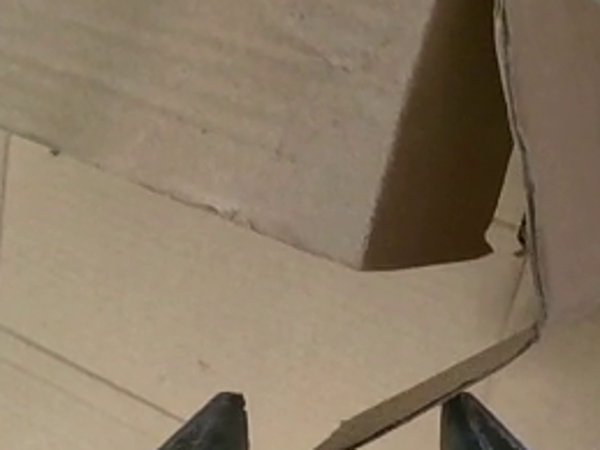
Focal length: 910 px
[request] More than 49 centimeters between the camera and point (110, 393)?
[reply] No.
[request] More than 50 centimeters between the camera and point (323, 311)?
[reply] No.
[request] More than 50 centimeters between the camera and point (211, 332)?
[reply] No.
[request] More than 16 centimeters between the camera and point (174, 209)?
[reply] Yes.
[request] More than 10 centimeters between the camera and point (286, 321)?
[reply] Yes.
